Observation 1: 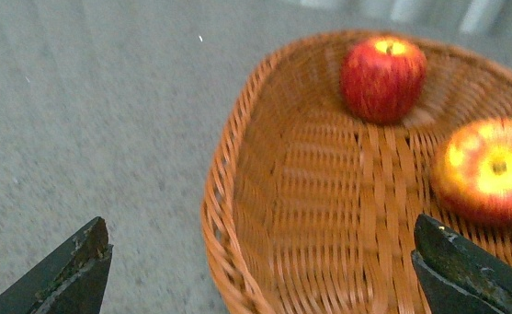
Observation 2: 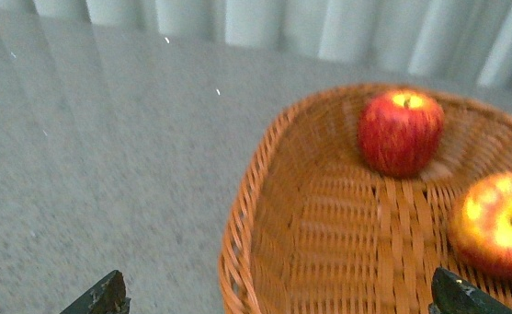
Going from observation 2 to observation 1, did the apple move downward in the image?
No
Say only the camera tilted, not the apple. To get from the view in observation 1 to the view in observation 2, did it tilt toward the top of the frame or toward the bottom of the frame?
Toward the top of the frame
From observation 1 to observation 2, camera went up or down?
Up
